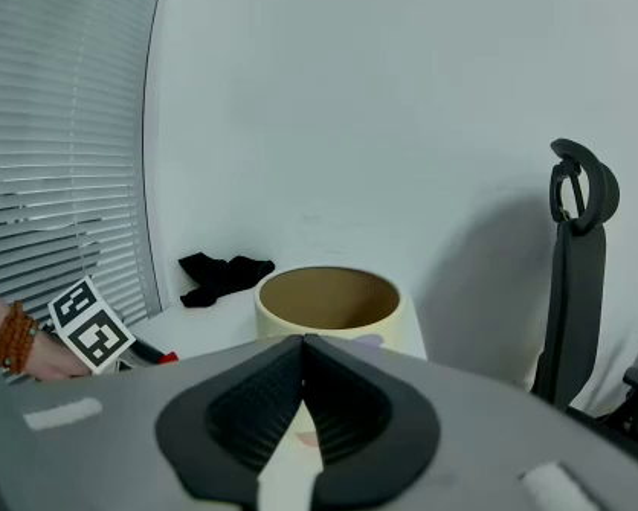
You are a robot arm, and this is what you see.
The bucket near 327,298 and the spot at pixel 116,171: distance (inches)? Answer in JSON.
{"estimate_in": 19.8}
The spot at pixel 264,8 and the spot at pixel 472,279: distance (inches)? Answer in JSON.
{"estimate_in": 41.8}
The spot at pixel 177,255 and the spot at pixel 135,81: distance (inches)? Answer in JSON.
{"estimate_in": 17.3}
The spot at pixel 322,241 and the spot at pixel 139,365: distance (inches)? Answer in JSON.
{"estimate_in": 21.0}
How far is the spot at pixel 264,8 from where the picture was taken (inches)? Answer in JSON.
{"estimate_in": 18.6}
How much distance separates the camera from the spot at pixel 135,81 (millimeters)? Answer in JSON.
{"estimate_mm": 331}
